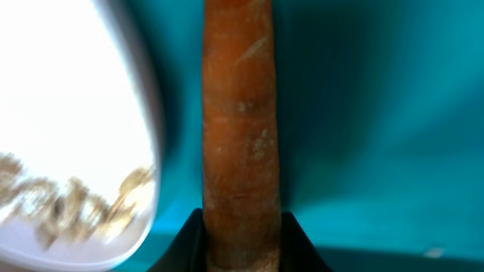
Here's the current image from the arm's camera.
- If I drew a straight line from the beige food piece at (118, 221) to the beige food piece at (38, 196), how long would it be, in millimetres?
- ~43 millimetres
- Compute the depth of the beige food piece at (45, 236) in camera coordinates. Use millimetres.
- ~129 millimetres
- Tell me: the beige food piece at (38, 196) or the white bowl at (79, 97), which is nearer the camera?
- the white bowl
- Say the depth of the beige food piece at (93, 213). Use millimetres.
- ~114 millimetres
